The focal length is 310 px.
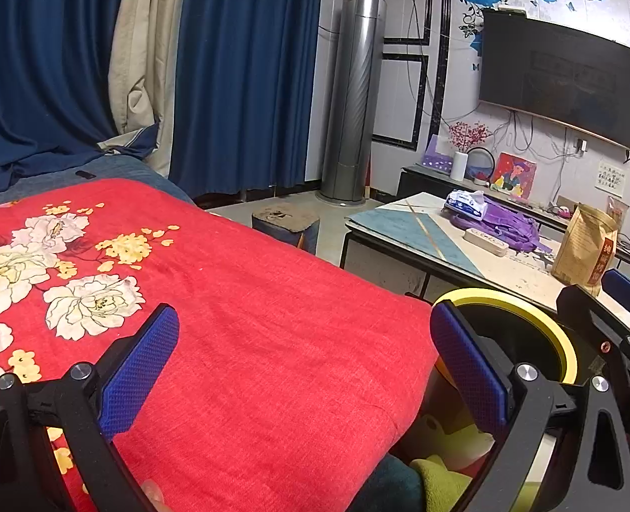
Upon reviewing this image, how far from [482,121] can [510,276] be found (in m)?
1.647

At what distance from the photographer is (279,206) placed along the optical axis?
5.153ft

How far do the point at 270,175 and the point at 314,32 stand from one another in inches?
46.55

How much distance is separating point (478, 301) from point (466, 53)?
2.190 metres

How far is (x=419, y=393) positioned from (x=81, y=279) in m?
0.369

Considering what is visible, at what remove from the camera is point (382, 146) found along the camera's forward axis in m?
2.490

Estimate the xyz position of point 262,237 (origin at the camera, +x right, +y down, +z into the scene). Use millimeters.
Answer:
(-75, -26, 432)

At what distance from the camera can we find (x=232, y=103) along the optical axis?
1.770 m

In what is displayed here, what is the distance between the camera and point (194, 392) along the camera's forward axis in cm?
19.2

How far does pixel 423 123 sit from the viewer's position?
7.202 feet

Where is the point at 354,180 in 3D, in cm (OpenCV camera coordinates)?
(32.5, -61.7, 246.0)

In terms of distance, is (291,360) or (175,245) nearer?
(291,360)

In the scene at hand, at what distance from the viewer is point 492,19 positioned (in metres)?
1.427

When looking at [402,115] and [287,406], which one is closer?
[287,406]

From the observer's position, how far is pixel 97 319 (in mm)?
228

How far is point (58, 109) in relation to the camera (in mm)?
1019

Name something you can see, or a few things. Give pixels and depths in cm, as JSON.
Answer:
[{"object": "blanket", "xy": [251, 306], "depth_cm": 30.0}]

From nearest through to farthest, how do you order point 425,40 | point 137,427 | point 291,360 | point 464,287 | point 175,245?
point 137,427 < point 291,360 < point 175,245 < point 464,287 < point 425,40
